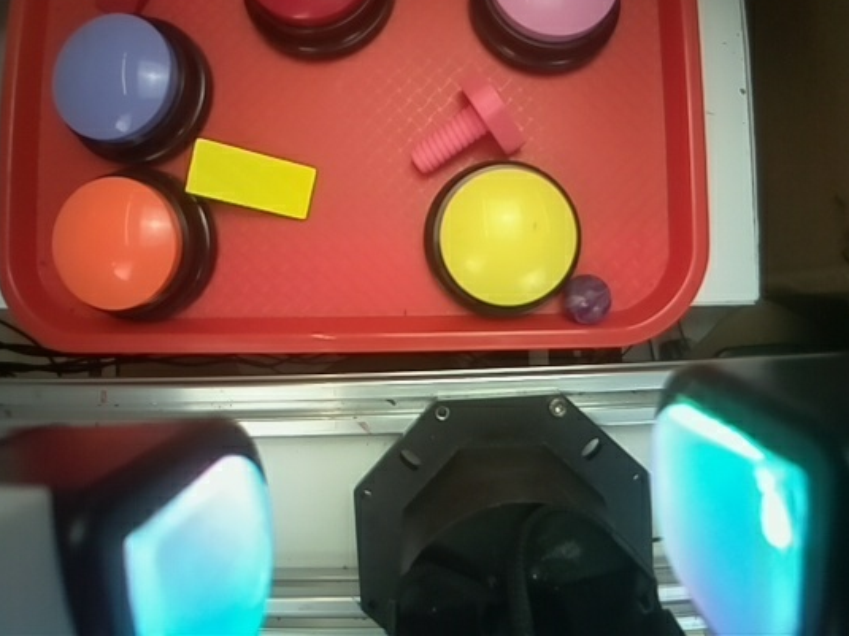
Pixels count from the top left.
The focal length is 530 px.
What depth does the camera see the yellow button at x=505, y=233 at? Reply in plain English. The camera sees the yellow button at x=505, y=233 at a depth of 26 cm.
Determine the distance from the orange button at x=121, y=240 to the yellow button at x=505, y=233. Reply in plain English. As the crow flies, the orange button at x=121, y=240 to the yellow button at x=505, y=233 is 20 cm.
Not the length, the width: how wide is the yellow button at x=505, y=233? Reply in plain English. To grasp the yellow button at x=505, y=233, the gripper must open about 8 cm.
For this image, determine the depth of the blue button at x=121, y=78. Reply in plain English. Measured from the camera, the blue button at x=121, y=78 is 26 cm away.
